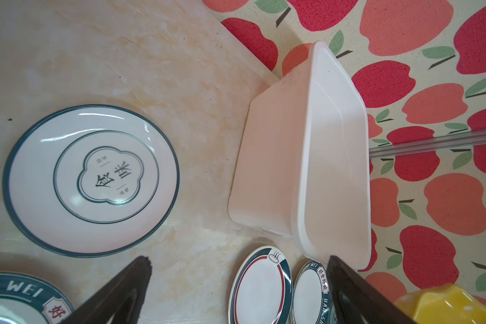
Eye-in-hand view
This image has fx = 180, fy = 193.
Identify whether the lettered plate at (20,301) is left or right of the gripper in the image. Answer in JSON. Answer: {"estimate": "left"}
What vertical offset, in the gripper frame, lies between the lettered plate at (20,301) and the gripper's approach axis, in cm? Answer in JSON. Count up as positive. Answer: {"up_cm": -11.7}
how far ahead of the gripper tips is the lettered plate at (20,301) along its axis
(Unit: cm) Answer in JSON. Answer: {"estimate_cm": 4.8}
